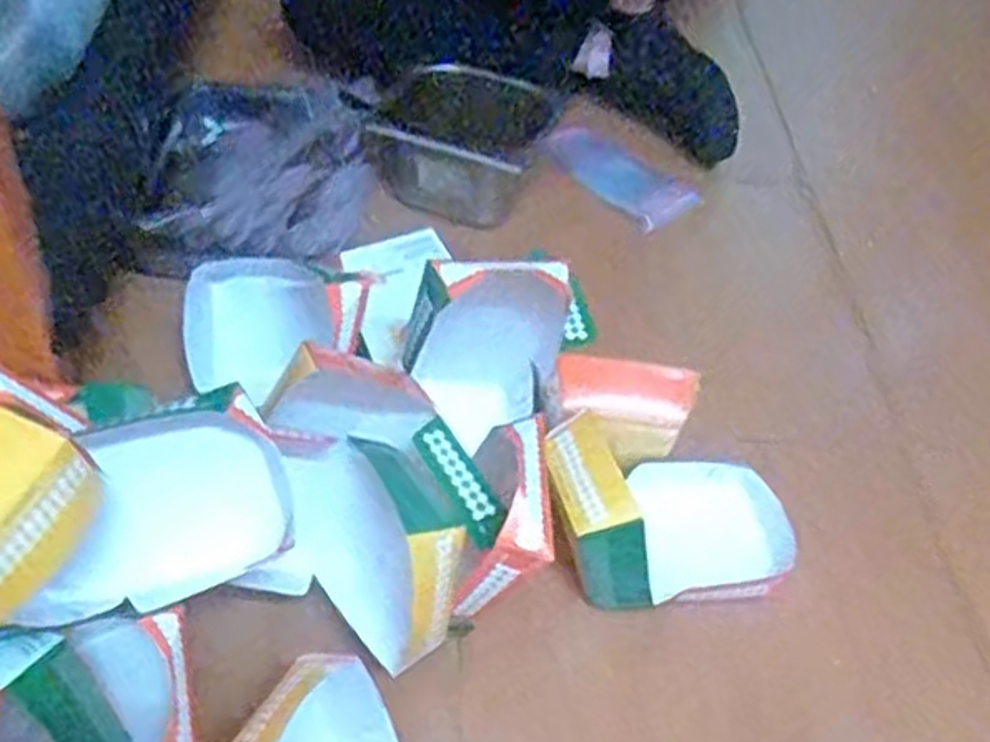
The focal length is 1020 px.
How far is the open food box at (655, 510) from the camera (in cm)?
76.4
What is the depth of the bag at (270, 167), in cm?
104.5
